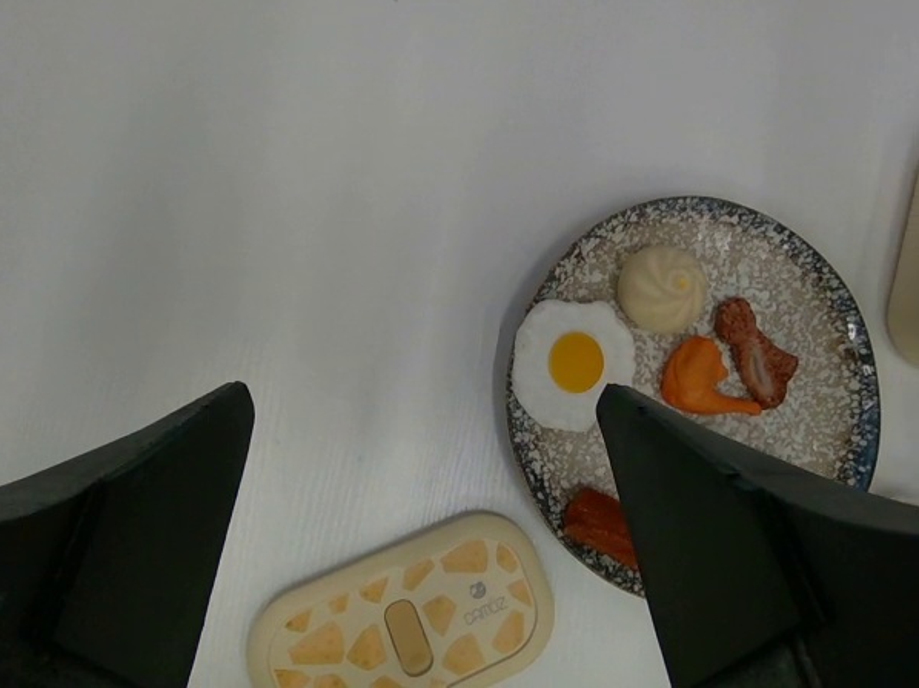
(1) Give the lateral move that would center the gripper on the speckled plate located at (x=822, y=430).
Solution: right: 27.7 centimeters
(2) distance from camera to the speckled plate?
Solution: 42.4 centimeters
